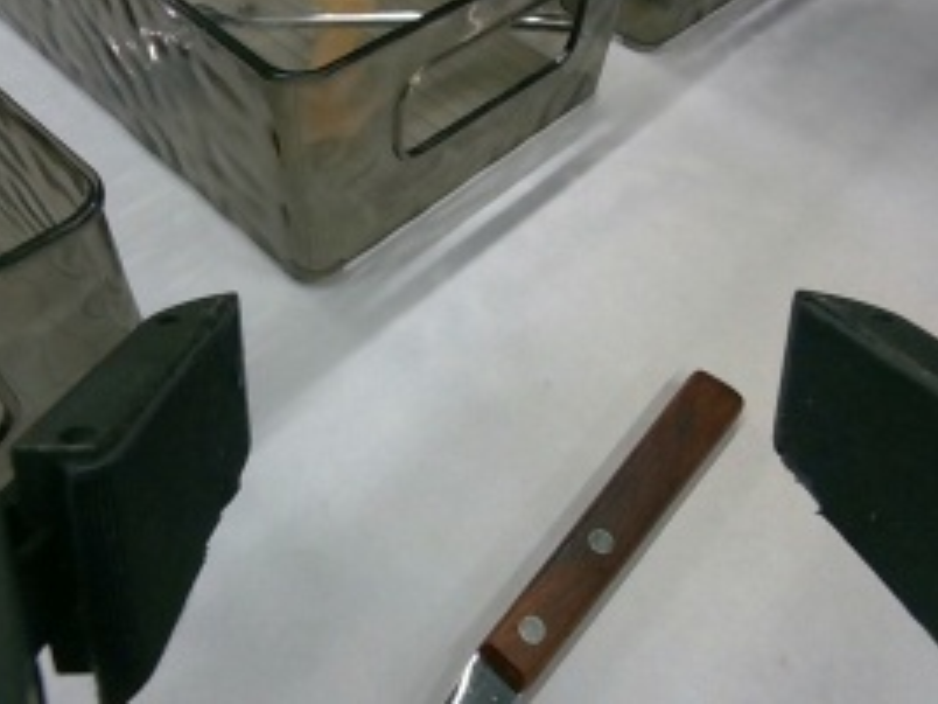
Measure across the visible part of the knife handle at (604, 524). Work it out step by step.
Physical span ≈ 1.4 cm
Endpoints: (588, 512), (635, 548)
Apparent span = √((635 - 588)² + (548 - 512)²) = 59 px
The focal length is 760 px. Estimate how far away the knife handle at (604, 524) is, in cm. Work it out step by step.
Distance = focal length × physical span / apparent span = 760 × 1.4 / 59 = 18.0 cm
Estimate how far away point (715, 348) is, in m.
0.23
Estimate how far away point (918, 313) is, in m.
0.24
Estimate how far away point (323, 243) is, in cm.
21.7
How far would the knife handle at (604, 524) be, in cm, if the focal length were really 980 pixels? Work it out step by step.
Distance = focal length × physical span / apparent span = 980 × 1.4 / 59 = 23.3 cm
